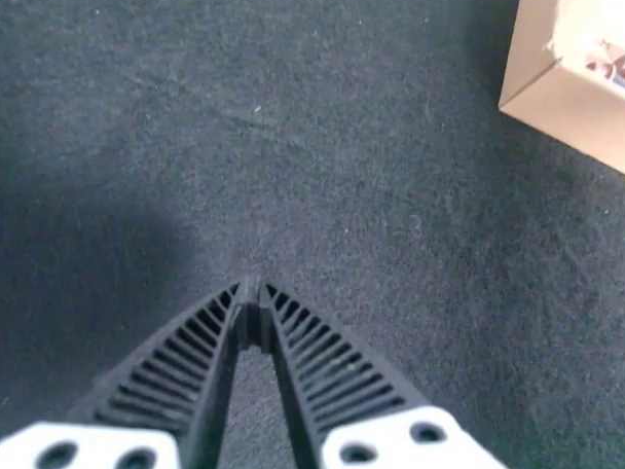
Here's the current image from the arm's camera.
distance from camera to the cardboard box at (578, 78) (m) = 0.188
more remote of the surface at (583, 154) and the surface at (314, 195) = surface at (583, 154)
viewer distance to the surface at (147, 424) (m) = 0.077
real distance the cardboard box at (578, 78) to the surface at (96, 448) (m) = 0.205
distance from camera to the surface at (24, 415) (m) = 0.130
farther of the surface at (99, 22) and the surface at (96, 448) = surface at (99, 22)
